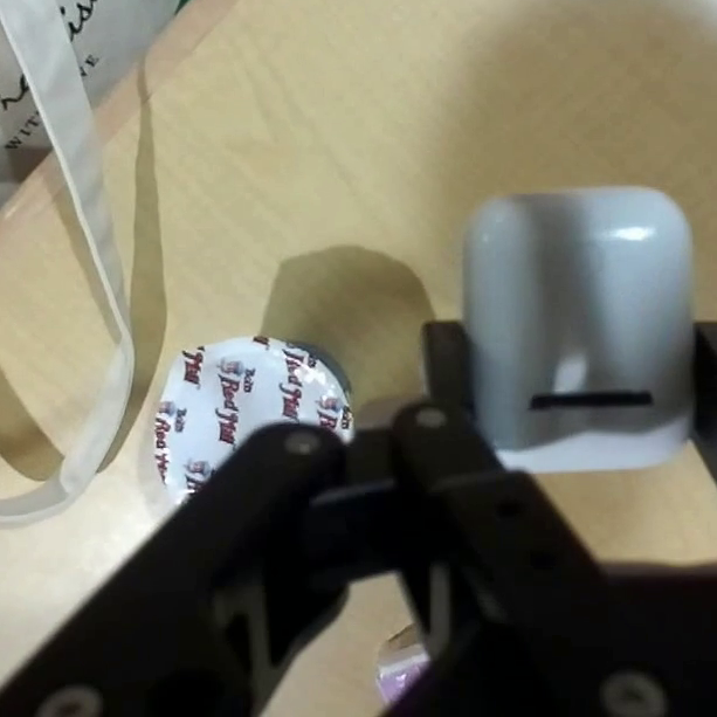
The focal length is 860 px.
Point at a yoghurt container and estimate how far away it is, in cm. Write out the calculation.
Position in the image: (233, 401)
Edges: (152, 438), (336, 368)
Span in the image = √((336 - 152)² + (438 - 368)²) = 197 px
Real span ≈ 9.8 cm
Depth = focal length × real span / span in the image = 860 × 9.8 / 197 = 42.8 cm
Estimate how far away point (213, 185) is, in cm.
49.1
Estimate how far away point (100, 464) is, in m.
0.51
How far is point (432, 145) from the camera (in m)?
0.48
